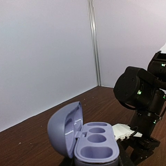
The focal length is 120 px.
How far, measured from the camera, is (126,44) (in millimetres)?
778

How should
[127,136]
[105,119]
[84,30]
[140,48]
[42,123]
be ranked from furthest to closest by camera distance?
[84,30]
[140,48]
[42,123]
[105,119]
[127,136]

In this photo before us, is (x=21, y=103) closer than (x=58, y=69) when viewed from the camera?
Yes

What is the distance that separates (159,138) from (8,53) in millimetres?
776

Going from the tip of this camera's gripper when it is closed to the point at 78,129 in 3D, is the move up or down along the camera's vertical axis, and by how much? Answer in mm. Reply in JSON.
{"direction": "up", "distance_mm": 19}

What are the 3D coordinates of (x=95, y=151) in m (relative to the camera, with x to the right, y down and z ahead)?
(0.006, 0.041, 0.061)

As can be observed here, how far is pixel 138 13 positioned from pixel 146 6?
0.253ft

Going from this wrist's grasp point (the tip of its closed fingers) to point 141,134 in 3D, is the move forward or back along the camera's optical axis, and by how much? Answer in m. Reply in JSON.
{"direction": "forward", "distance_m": 0.101}

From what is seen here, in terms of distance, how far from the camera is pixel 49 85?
716mm

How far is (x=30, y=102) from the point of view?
0.630 meters

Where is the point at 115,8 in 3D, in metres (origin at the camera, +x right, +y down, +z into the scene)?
(0.237, -0.580, 0.747)

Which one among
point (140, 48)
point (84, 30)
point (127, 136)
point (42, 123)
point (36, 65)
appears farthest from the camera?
point (84, 30)

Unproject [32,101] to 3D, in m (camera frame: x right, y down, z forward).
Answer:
(-0.297, 0.104, 0.641)

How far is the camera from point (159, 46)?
609 millimetres

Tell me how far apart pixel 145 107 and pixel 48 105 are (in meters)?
0.628

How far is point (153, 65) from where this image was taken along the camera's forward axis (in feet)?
0.763

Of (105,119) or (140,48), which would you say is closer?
(105,119)

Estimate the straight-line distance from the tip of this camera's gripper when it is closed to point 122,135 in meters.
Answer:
0.108

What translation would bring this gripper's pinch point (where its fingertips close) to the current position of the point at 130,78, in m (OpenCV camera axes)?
(0.072, -0.064, 0.098)

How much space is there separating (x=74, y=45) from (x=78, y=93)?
372 mm

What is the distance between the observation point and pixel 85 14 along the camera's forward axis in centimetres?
87.9

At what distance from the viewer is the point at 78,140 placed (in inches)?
2.85

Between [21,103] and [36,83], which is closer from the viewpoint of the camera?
[21,103]

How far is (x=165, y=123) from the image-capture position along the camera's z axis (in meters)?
0.367

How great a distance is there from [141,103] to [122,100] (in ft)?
0.125

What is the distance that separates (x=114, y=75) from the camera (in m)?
0.927

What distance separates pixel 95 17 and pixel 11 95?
0.871 meters
